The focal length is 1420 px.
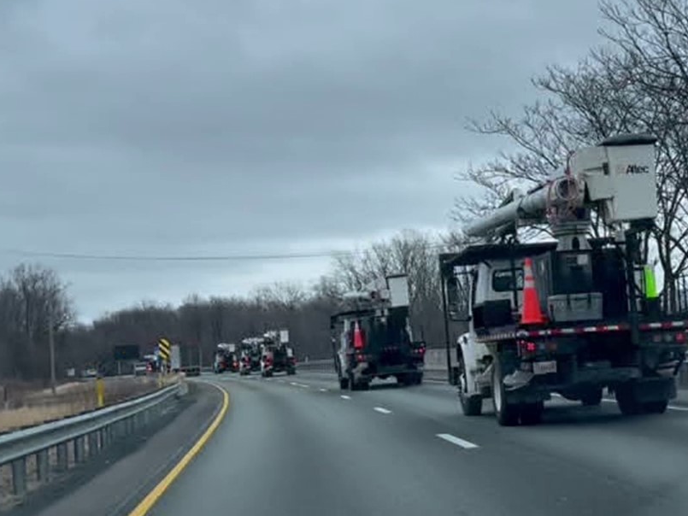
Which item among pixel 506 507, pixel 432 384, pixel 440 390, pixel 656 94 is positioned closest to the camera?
pixel 506 507

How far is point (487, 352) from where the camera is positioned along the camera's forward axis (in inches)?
958

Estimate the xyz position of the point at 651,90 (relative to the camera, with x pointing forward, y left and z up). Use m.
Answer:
(34.52, -7.61, 4.16)

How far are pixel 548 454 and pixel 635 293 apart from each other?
5.50m

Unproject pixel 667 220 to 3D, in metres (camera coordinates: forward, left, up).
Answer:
(39.46, -9.15, 1.05)

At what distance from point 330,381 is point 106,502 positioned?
51.6 meters

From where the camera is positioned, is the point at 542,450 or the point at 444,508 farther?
the point at 542,450

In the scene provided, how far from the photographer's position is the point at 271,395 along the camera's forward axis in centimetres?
4809

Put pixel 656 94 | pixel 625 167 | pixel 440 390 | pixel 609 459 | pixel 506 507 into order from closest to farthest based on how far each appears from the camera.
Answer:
pixel 506 507 → pixel 609 459 → pixel 625 167 → pixel 656 94 → pixel 440 390

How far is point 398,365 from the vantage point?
1990 inches

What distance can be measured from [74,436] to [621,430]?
791 centimetres

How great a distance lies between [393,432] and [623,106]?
622 inches

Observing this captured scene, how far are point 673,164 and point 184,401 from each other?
21.3m

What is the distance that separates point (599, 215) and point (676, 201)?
1772 cm

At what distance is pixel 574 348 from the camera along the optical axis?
21.7 meters

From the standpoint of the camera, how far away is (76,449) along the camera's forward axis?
23403 mm

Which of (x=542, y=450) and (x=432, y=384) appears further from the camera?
(x=432, y=384)

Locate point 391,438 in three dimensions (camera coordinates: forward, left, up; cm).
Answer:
(2200, -75, -280)

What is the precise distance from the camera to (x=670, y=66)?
3420cm

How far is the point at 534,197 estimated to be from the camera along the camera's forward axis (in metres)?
24.2

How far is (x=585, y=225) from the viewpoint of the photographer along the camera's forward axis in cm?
2216

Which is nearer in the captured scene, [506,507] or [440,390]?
[506,507]

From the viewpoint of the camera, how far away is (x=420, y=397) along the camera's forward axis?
126 ft
